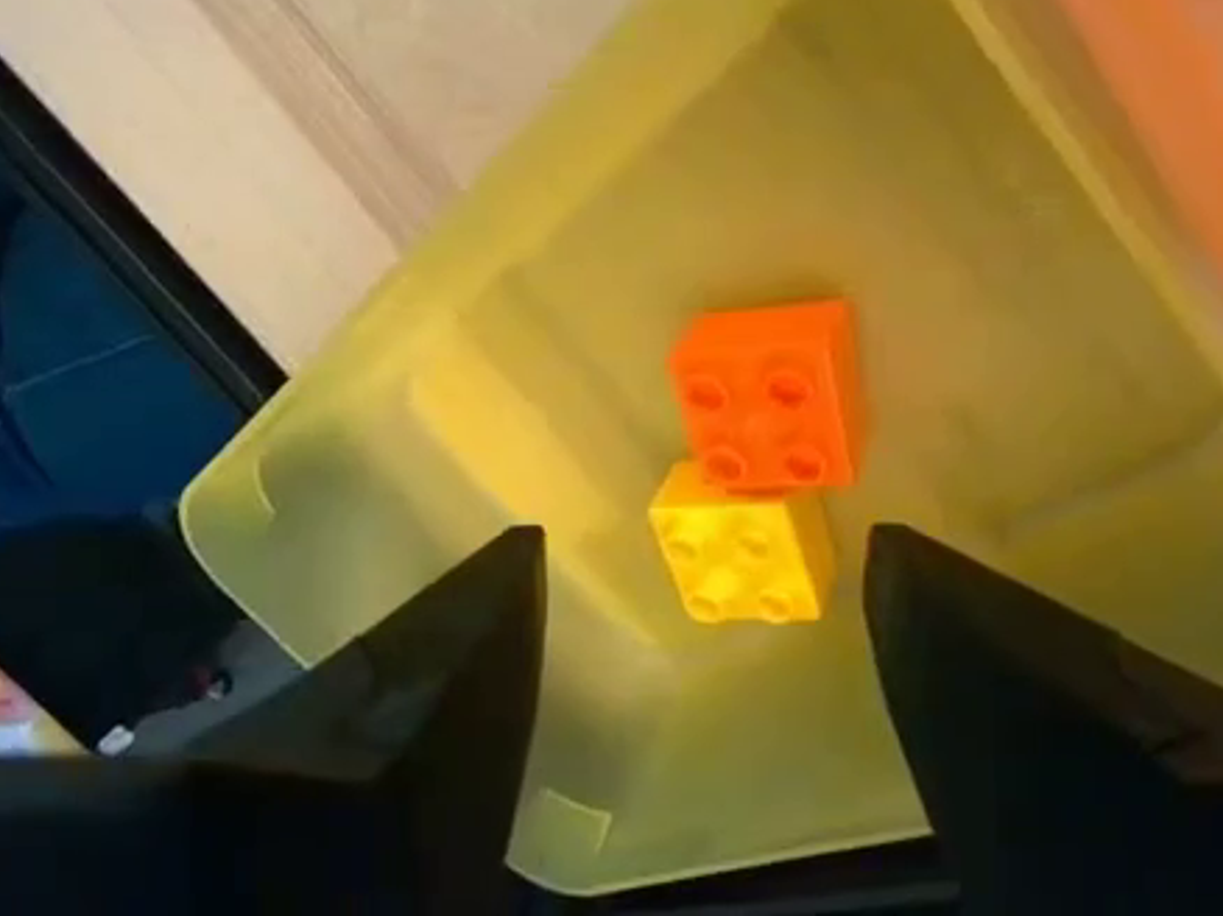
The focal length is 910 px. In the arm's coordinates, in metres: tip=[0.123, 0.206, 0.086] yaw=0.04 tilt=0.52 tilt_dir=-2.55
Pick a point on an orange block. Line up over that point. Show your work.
Orange block: at (763, 392)
Where the gripper would land: (898, 274)
Error right in the image ≈ -0.017 m
Error up in the image ≈ -0.016 m
Image right, in the arm's axes = (cos(yaw), sin(yaw)) = (cos(0.04), sin(0.04)) = (0.999, 0.040)
Image up, in the arm's axes = (-sin(yaw), cos(yaw)) = (-0.040, 0.999)
Move = error right * image right + error up * image up = -0.017 * (0.999, 0.040) + (-0.016) * (-0.040, 0.999) = (-0.016, -0.017) m
Goal = tip + move = (0.123, 0.206) + (-0.016, -0.017) = (0.107, 0.189) m
Length of the move = sqrt((-0.016)^2 + (-0.017)^2) = 0.023 m
Already lined up (within 0.02 m)? 0.023 >= 0.02, so no
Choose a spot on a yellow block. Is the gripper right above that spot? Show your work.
Yellow block: at (741, 551)
Where the gripper would land: (898, 274)
Error right in the image ≈ -0.017 m
Error up in the image ≈ -0.056 m
Image right, in the arm's axes = (cos(yaw), sin(yaw)) = (cos(0.04), sin(0.04)) = (0.999, 0.040)
Image up, in the arm's axes = (-sin(yaw), cos(yaw)) = (-0.040, 0.999)
Move = error right * image right + error up * image up = -0.017 * (0.999, 0.040) + (-0.056) * (-0.040, 0.999) = (-0.015, -0.057) m
Goal = tip + move = (0.123, 0.206) + (-0.015, -0.057) = (0.108, 0.149) m
Length of the move = sqrt((-0.015)^2 + (-0.057)^2) = 0.059 m
Lined up (within 0.02 m)? 0.059 >= 0.02, so no
